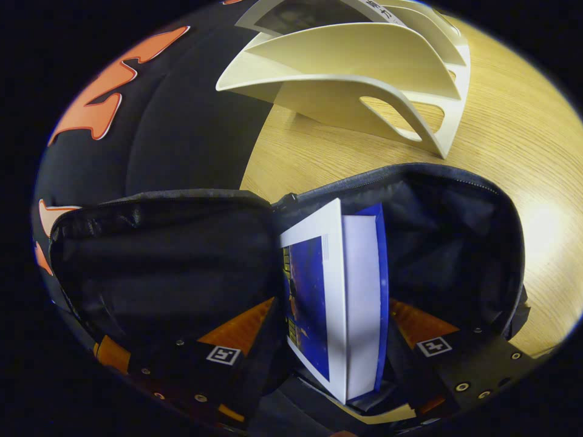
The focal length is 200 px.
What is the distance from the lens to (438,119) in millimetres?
144

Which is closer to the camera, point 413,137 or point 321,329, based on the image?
point 321,329

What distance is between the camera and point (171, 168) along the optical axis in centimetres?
39.1

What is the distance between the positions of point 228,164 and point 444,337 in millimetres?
546

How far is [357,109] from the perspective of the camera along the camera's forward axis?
13.4 centimetres

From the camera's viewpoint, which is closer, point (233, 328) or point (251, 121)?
point (233, 328)

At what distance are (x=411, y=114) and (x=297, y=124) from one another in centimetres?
31.4

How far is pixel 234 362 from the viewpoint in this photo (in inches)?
2.21

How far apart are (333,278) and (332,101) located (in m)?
0.160

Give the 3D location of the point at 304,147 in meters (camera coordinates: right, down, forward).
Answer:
(0.021, -0.150, 0.337)

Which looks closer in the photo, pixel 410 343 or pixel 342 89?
pixel 410 343

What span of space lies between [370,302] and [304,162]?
307 millimetres

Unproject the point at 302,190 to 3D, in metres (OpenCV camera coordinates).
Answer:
(0.019, -0.054, 0.333)

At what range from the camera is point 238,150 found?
0.481m

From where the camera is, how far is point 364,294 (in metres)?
0.073

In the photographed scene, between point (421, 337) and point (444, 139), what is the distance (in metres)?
0.206

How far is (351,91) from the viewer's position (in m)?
0.097

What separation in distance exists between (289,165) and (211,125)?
0.235 meters

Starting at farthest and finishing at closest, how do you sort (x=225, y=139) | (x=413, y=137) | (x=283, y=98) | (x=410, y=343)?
1. (x=225, y=139)
2. (x=283, y=98)
3. (x=413, y=137)
4. (x=410, y=343)

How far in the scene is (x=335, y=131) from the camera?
0.275m

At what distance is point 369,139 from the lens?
0.737 feet

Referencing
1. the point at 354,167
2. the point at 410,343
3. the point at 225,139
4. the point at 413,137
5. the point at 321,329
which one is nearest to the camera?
the point at 410,343

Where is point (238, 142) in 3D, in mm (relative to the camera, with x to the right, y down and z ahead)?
(-145, -224, 466)
